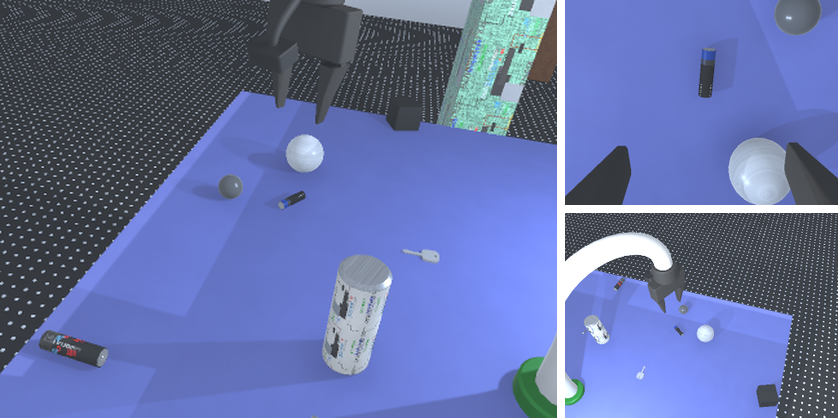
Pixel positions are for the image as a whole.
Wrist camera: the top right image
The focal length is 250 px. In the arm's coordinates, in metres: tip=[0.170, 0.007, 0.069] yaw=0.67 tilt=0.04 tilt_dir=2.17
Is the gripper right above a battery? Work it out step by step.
Battery: at (707, 72)
Where the gripper would land: (704, 65)
Error right in the picture ≈ 0.002 m
Error up in the picture ≈ -0.007 m
Picture right, in the arm's axes = (cos(yaw), sin(yaw)) = (cos(0.67), sin(0.67)) = (0.784, 0.621)
Picture up, in the arm's axes = (-sin(yaw), cos(yaw)) = (-0.621, 0.784)
Move = error right × picture right + error up × picture up = 0.002 × (0.784, 0.621) + (-0.007) × (-0.621, 0.784) = (0.006, -0.004) m
Target = tip + move = (0.170, 0.007) + (0.006, -0.004) = (0.176, 0.003) m
Length of the move = √(0.006² + (-0.004)²) = 0.007 m
Lined up (within 0.02 m)? 0.007 < 0.02, so yes
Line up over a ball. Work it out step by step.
Ball: at (798, 12)
Where the gripper would land: (704, 65)
Error right in the picture ≈ 0.079 m
Error up in the picture ≈ 0.051 m
Picture right, in the arm's axes = (cos(yaw), sin(yaw)) = (cos(0.67), sin(0.67)) = (0.784, 0.621)
Picture up, in the arm's axes = (-sin(yaw), cos(yaw)) = (-0.621, 0.784)
Move = error right × picture right + error up × picture up = 0.079 × (0.784, 0.621) + 0.051 × (-0.621, 0.784) = (0.030, 0.089) m
Target = tip + move = (0.170, 0.007) + (0.030, 0.089) = (0.200, 0.096) m
Length of the move = √(0.030² + 0.089²) = 0.094 m
Lined up already (within 0.02 m)? 0.094 ≥ 0.02, so no
